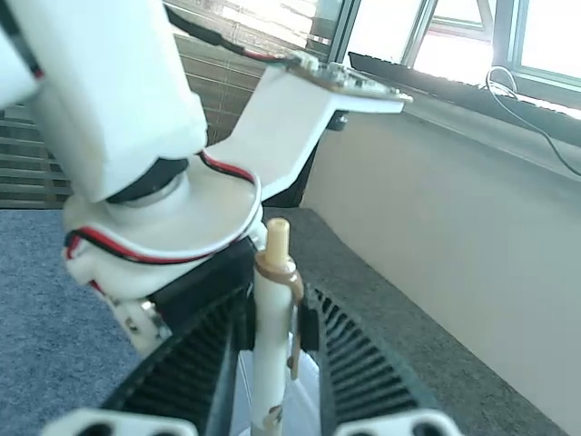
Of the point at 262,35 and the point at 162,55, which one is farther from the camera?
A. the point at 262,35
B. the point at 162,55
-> A
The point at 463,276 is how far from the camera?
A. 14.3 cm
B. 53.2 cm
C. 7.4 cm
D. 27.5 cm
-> B
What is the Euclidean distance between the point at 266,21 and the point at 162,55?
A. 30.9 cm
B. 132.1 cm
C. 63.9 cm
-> C
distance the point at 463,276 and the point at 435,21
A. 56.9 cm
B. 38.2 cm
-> A
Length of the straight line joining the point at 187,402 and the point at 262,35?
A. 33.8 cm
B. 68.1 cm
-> B
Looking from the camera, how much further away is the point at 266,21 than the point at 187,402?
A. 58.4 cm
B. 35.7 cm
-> A
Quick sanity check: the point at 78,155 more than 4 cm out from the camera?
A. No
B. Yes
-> B
